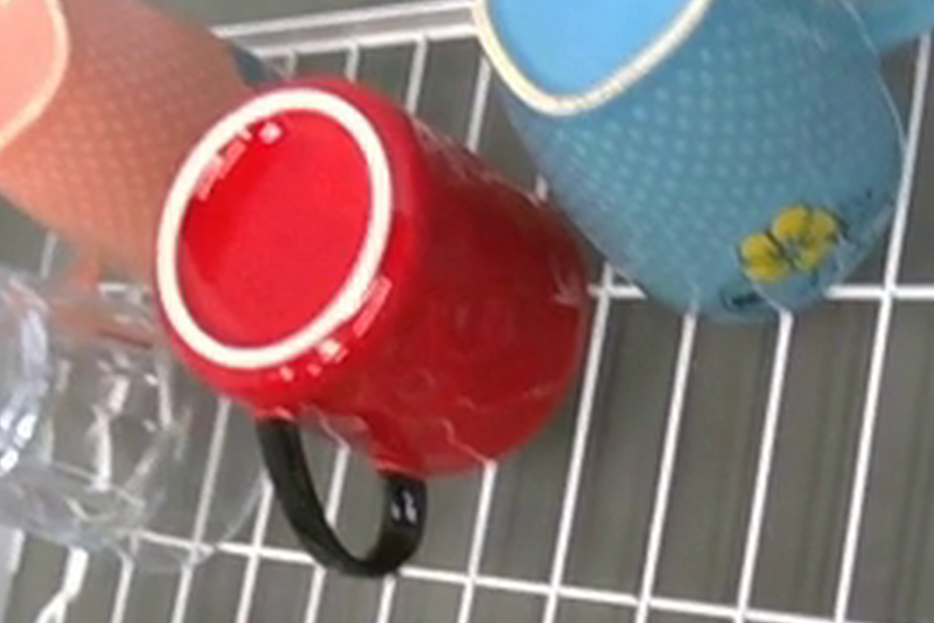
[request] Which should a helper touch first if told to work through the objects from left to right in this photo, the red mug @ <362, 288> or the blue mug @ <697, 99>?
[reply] the red mug
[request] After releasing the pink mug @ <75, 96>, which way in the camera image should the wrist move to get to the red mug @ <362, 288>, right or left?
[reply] right
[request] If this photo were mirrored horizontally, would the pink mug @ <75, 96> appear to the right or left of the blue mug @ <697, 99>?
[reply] right
